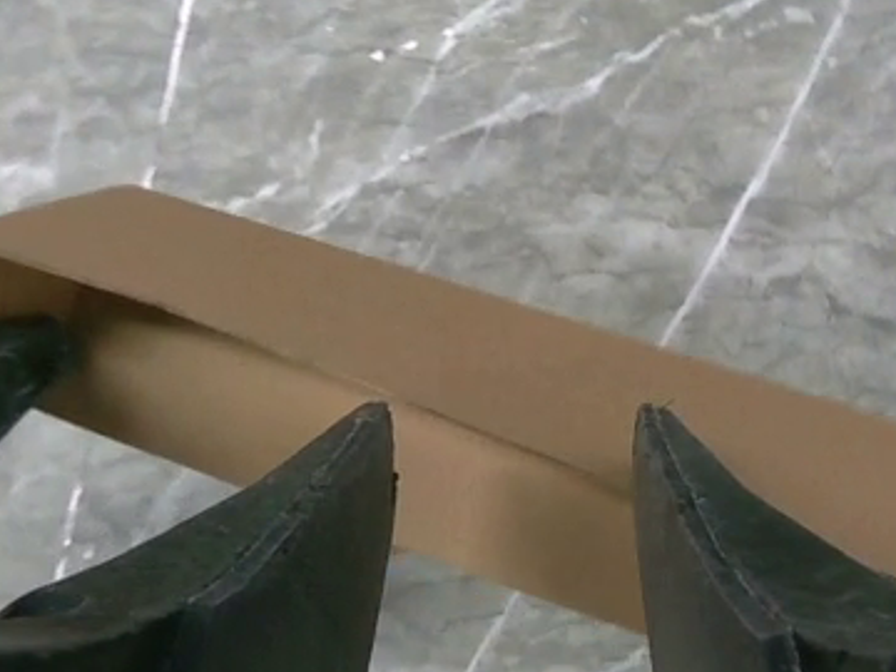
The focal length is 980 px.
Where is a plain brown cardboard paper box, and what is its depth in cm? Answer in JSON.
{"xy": [130, 255], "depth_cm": 18.0}
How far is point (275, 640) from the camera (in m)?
0.087
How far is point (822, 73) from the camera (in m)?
0.296
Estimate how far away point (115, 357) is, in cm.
19.9
